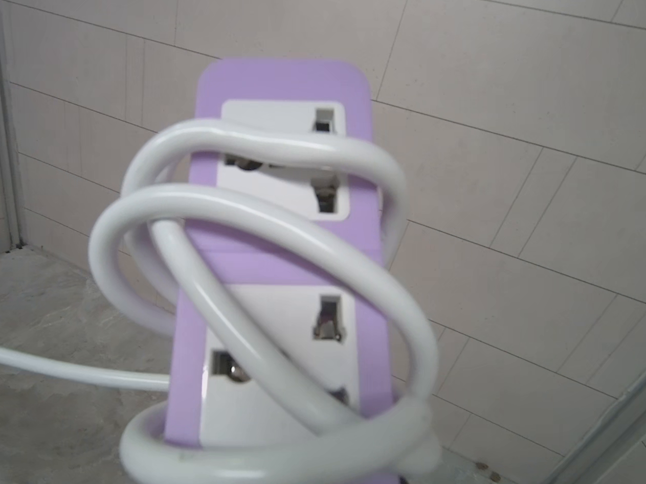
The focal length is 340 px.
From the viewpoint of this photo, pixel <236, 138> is 0.08m away.
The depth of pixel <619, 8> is 0.44m.
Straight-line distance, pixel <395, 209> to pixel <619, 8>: 0.50m.
